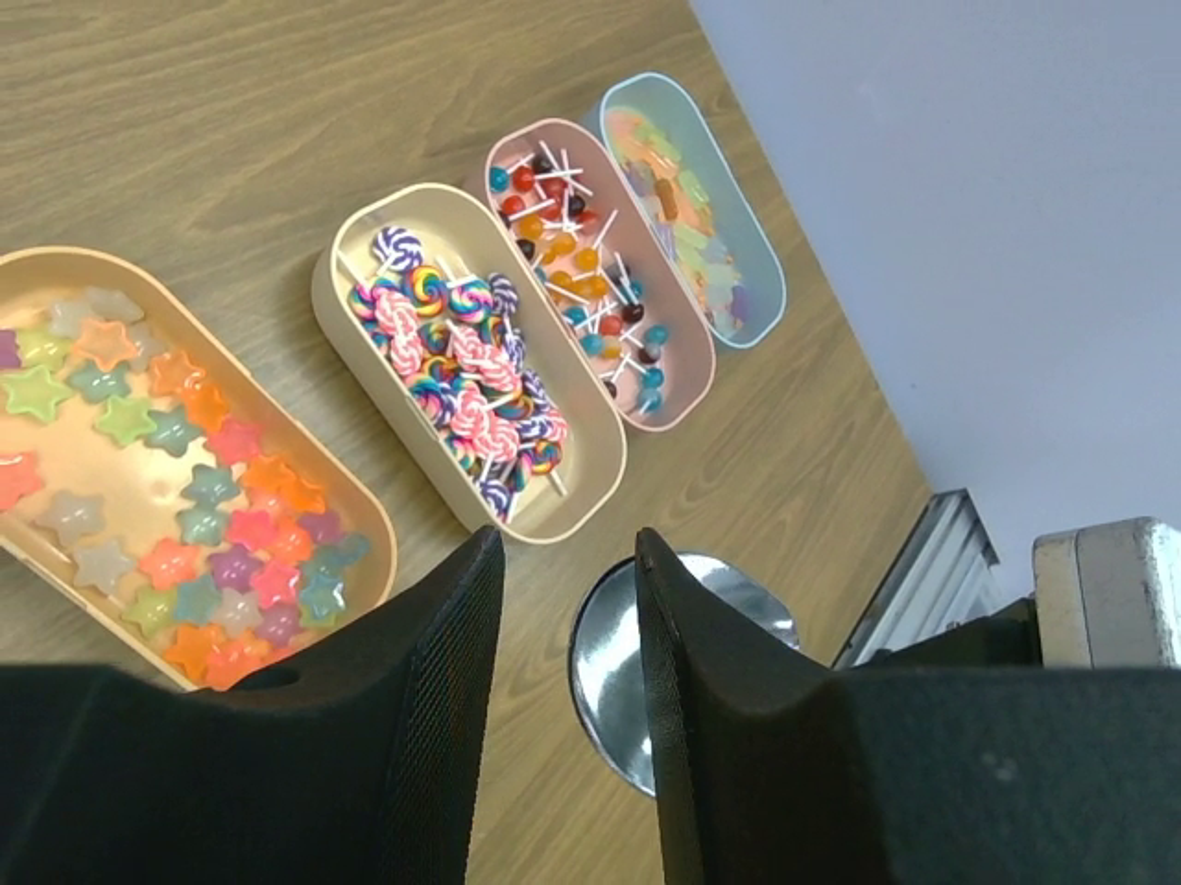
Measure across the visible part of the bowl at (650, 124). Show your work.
Actual size ≈ 19.2 cm
Edges: (621, 83), (771, 327)
Apparent size = sqrt((771 - 621)^2 + (327 - 83)^2) = 286 px
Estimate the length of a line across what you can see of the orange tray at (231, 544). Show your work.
Actual size ≈ 10.7 cm
Edges: (44, 576), (247, 374)
Apparent size = sqrt((247 - 44)^2 + (576 - 374)^2) = 286 px
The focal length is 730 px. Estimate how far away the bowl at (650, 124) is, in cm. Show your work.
Depth = focal length * actual size / apparent size = 730 * 19.2 / 286 = 49.0 cm
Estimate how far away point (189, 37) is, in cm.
34.0
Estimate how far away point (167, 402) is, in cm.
30.5
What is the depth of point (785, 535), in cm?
55.3
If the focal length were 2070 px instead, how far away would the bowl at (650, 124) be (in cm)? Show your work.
Depth = focal length * actual size / apparent size = 2070 * 19.2 / 286 = 139.0 cm
